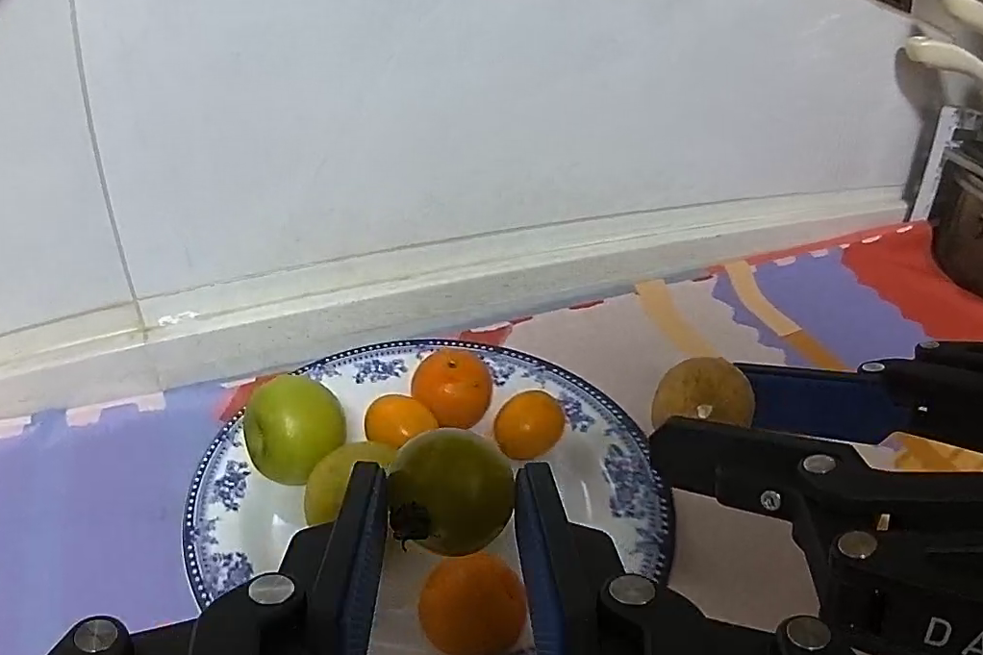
- With pixel x increasing to the right, is the image centre's x minus the plate located at <240, 519>'s x-coordinate negative or positive?
= positive
- If the plate located at <240, 519> swapped spots with whatever lies at the centre of the frame, would the centre item head left or right?
= left
- Would the left-right distance between the small green fruit located at <293, 420> and the large orange located at <454, 381> start shrinking if the small green fruit located at <293, 420> rolled toward the left of the picture?
= no
- On the horizontal interval spanning the centers of the small tan fruit located at <710, 390> and the large orange located at <454, 381>, which end, right or left, is the small tan fruit located at <710, 390> at?
= right
- Pushing it toward the image centre, which direction does the small green fruit located at <293, 420> go: left or right?
= right
